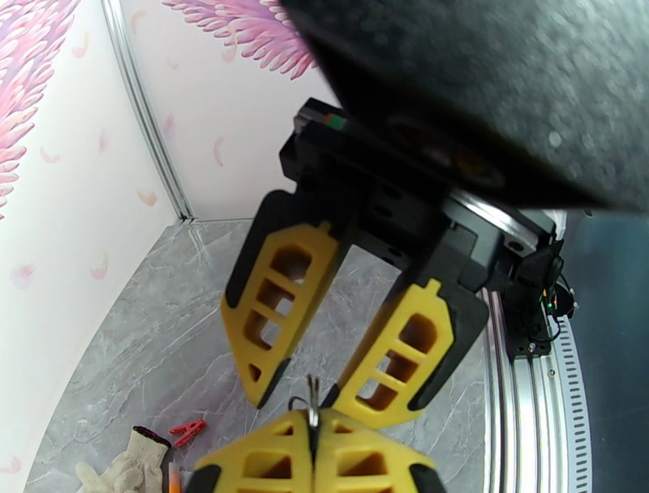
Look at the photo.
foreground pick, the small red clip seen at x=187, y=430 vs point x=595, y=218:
small red clip seen at x=187, y=430
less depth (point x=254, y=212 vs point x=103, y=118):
point x=103, y=118
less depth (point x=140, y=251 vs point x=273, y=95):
point x=273, y=95
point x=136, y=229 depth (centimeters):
74.0
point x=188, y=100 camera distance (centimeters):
69.1
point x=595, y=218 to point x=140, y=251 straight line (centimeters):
107.3
